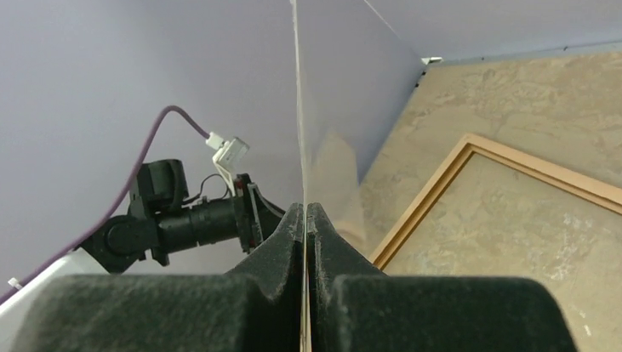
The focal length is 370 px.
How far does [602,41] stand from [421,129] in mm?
273

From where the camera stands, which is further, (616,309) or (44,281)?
(44,281)

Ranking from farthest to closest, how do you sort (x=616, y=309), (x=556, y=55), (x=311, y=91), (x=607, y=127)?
(x=311, y=91) > (x=556, y=55) > (x=607, y=127) > (x=616, y=309)

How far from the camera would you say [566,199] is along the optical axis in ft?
1.337

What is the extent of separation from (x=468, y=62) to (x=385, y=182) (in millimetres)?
256

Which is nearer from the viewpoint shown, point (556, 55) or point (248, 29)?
point (556, 55)

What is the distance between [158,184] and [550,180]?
0.477 meters

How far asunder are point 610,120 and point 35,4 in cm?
73.2

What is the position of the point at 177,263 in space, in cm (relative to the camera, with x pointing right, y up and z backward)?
(-23.2, -15.1, -63.9)

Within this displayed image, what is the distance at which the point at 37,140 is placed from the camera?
51.6 centimetres

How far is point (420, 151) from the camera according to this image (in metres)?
0.628

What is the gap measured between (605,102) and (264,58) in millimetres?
488

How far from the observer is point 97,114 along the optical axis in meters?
0.543

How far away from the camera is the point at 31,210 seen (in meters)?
0.528

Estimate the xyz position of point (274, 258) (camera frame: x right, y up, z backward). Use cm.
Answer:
(-0.9, -2.0, -8.9)

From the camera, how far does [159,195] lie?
0.461 metres

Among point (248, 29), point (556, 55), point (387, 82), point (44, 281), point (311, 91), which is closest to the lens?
point (44, 281)

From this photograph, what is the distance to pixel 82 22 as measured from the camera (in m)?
0.514

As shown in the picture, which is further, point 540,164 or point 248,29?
point 248,29

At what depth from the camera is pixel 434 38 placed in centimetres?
68.0

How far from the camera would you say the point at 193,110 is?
603mm

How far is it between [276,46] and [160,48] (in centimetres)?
19.0

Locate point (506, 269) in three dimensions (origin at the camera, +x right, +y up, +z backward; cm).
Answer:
(22.3, -10.6, -42.1)
